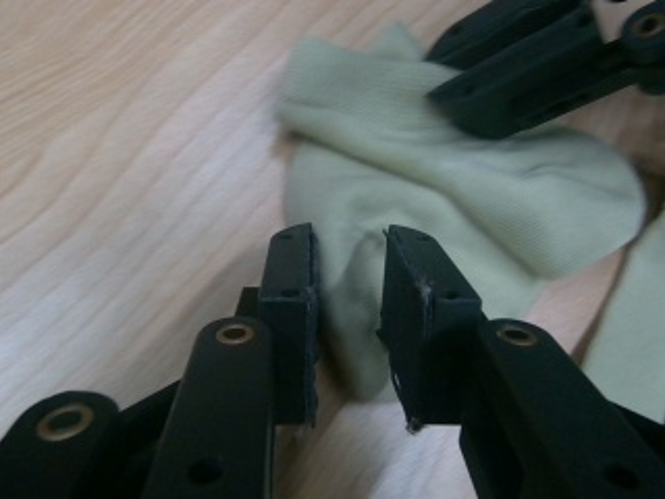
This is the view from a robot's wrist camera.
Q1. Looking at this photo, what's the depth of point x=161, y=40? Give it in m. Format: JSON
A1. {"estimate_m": 0.131}

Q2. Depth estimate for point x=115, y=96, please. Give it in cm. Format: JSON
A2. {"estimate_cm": 12.1}

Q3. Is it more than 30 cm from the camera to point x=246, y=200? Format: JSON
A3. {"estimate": false}

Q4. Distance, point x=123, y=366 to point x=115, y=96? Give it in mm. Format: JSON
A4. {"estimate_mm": 73}

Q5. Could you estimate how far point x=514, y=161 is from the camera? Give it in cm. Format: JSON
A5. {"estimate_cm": 11.1}

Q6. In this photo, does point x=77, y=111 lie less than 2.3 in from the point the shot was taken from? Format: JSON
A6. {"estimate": false}

